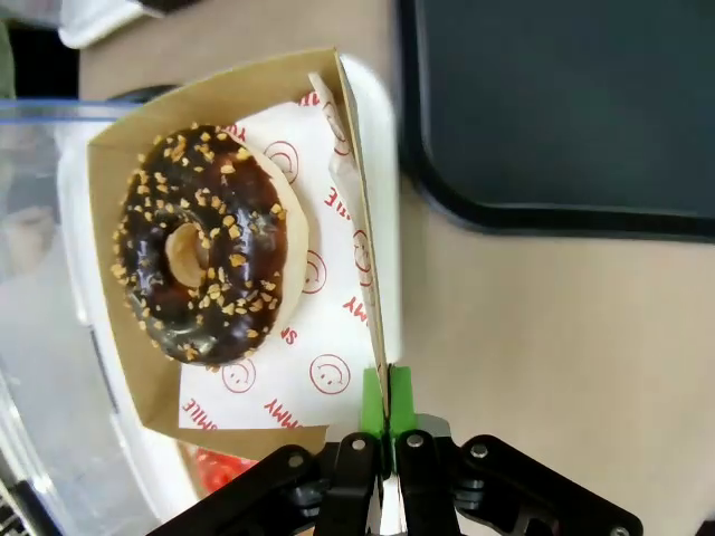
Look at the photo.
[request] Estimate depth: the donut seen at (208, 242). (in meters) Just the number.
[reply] 0.128
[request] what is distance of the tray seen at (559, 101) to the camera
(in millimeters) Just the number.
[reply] 193
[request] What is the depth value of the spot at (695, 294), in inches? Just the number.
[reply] 7.6
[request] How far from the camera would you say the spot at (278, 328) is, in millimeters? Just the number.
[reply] 141
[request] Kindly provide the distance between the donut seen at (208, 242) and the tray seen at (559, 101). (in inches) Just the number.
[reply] 7.7
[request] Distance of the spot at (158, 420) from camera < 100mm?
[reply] No.
